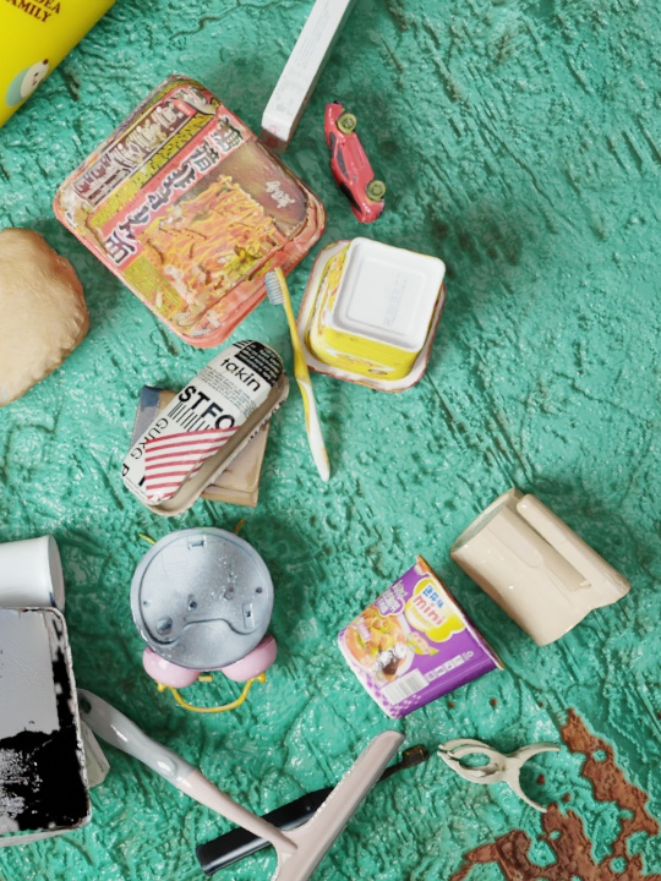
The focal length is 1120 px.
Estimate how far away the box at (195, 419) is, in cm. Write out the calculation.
Opposite edges: (125, 487), (277, 353)
Actual size across the line of sight ≈ 16.6 cm
Apparent size = √((277 - 125)² + (487 - 353)²) = 203 px
Depth = focal length · actual size / apparent size = 1120 · 16.6 / 203 = 91.6 cm
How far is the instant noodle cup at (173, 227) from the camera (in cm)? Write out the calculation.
Opposite edges: (102, 141), (264, 298)
Actual size across the line of sight ≈ 18.9 cm
Apparent size = √((264 - 102)² + (298 - 141)²) = 226 px
Depth = focal length · actual size / apparent size = 1120 · 18.9 / 226 = 93.7 cm
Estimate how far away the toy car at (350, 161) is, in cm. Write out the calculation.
Opposite edges: (326, 104), (377, 219)
Actual size across the line of sight ≈ 10.7 cm
Apparent size = √((377 - 326)² + (219 - 104)²) = 126 px
Depth = focal length · actual size / apparent size = 1120 · 10.7 / 126 = 95.1 cm
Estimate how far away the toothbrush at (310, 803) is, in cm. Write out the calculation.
Opposite edges: (199, 862), (429, 752)
Actual size across the line of sight ≈ 21.4 cm
Apparent size = √((429 - 199)² + (862 - 752)²) = 255 px
Depth = focal length · actual size / apparent size = 1120 · 21.4 / 255 = 94.0 cm
